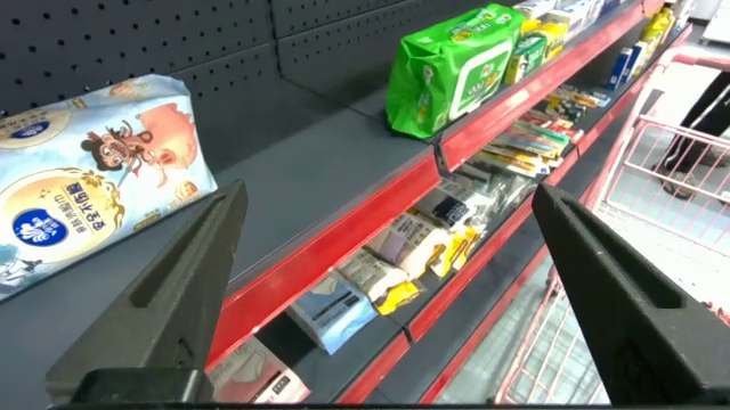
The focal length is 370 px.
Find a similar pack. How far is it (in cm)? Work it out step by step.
Pixel: (92, 171)
Edges: (64, 100), (109, 244)
Span in pixels = √((109 - 64)² + (244 - 100)²) = 151 px
Actual span ≈ 12.3 cm
Distance from the camera = focal length × actual span / span in pixels = 370 × 12.3 / 151 = 30.1 cm
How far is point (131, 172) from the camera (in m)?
0.309
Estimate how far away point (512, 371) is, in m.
1.009
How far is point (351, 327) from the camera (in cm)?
68.6
